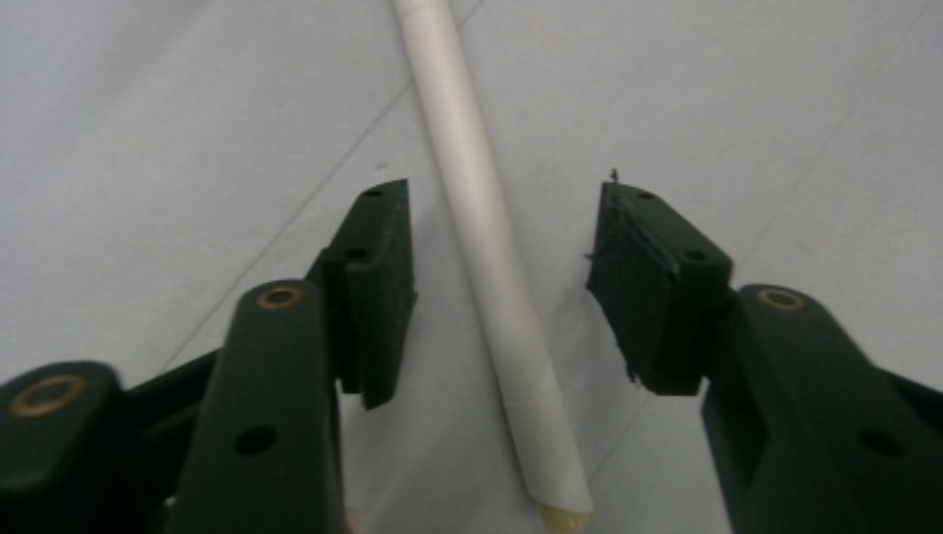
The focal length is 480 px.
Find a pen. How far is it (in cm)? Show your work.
Position in the image: (490, 268)
Edge pixels: (467, 271), (521, 256)
Apparent size = √((521 - 467)² + (271 - 256)²) = 56 px
Physical size ≈ 1.3 cm
Distance = focal length · physical size / apparent size = 480 · 1.3 / 56 = 11.1 cm
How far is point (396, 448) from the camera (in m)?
0.11
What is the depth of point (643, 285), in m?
0.08
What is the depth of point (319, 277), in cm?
7.9
